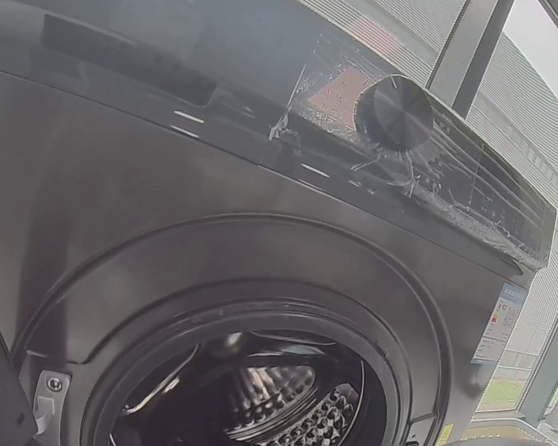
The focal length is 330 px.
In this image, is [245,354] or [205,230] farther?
[245,354]

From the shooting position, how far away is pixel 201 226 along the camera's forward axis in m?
0.238

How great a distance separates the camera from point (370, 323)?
0.962ft

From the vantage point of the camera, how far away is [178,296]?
24.4cm

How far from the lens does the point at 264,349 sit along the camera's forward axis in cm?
56.8

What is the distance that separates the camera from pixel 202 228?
23.9 centimetres

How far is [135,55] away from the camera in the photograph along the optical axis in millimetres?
205

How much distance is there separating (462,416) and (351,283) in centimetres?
27.3

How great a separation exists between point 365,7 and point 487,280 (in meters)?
0.928

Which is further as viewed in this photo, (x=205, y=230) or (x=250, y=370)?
(x=250, y=370)

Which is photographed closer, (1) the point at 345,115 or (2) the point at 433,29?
(1) the point at 345,115

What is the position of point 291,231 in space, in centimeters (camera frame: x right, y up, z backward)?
(0.9, -0.7, -25.6)

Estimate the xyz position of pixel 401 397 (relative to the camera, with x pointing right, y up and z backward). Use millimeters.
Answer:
(125, -191, -316)

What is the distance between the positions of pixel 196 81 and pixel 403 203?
0.590ft

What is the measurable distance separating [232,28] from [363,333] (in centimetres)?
26.2

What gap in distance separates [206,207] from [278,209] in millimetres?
50

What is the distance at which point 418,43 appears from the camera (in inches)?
38.53

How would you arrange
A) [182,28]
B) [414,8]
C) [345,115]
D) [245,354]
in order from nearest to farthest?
[182,28], [345,115], [245,354], [414,8]

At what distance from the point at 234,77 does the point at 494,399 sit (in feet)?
6.273

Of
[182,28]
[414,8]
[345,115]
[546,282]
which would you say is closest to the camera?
[182,28]

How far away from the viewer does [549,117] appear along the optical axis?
1.135 metres

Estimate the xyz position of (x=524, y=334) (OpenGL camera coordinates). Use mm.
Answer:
(1214, -545, -1307)

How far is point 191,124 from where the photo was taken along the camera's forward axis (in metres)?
0.224
